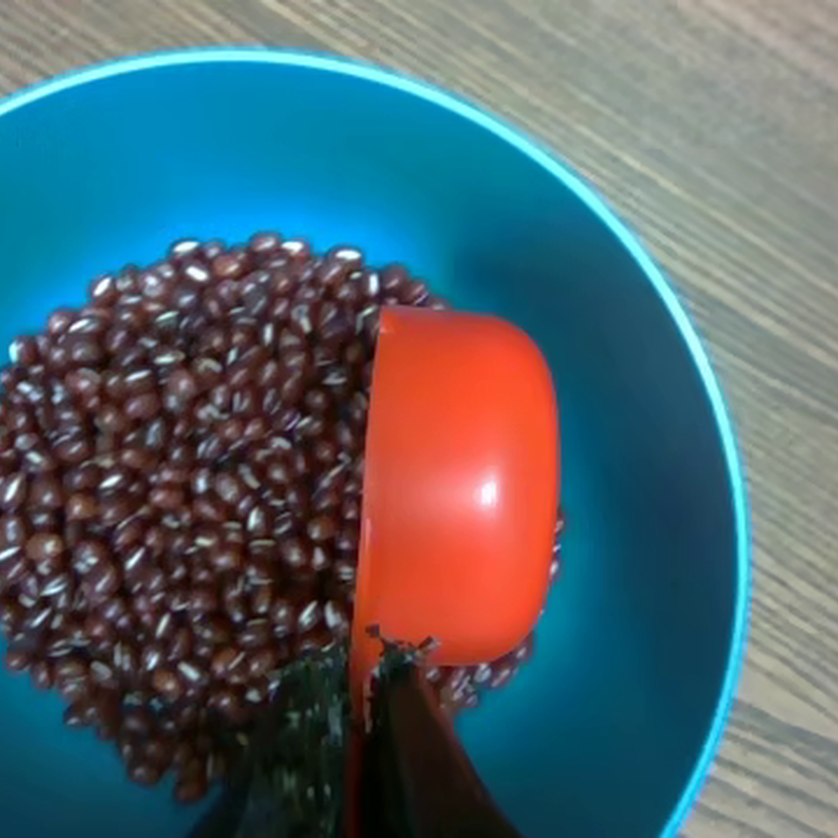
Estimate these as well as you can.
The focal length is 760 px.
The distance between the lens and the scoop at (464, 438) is 11 centimeters.
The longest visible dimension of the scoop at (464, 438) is 5 centimeters.
